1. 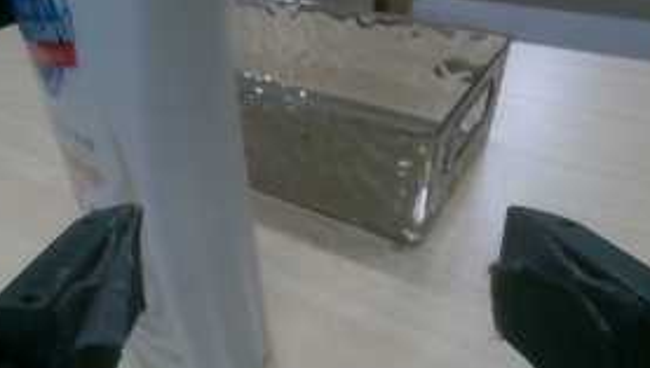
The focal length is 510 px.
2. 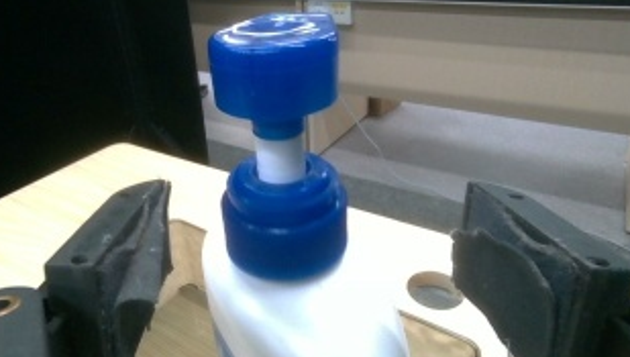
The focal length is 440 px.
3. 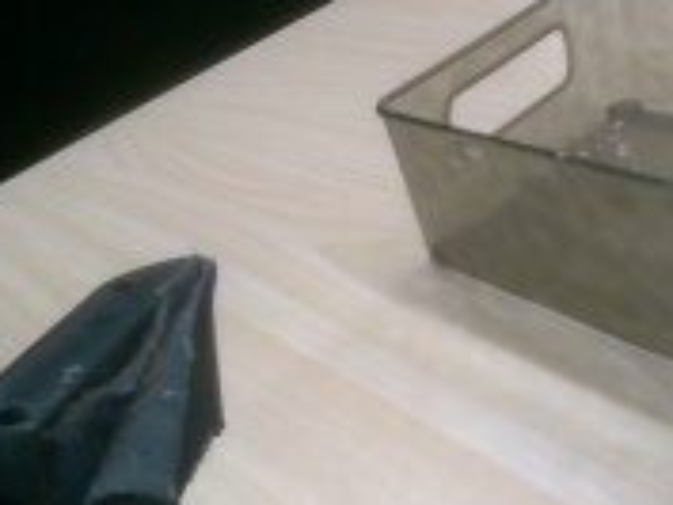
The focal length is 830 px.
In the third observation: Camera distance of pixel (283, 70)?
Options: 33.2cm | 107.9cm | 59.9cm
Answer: 59.9cm
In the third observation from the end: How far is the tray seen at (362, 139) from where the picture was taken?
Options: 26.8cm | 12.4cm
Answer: 26.8cm
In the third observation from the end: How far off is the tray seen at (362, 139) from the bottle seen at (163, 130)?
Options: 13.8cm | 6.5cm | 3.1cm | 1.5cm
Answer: 13.8cm
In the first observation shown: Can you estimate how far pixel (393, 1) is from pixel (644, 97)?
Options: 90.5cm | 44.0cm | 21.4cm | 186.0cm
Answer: 186.0cm
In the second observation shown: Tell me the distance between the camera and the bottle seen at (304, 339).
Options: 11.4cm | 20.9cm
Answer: 11.4cm
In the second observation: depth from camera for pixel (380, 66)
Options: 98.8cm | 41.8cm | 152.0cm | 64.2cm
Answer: 152.0cm
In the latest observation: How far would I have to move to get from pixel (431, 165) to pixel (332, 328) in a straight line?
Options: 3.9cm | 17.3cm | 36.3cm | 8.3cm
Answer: 8.3cm
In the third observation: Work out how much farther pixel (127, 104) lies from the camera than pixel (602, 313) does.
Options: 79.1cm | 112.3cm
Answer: 112.3cm
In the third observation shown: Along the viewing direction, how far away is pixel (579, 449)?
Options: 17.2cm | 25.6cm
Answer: 25.6cm
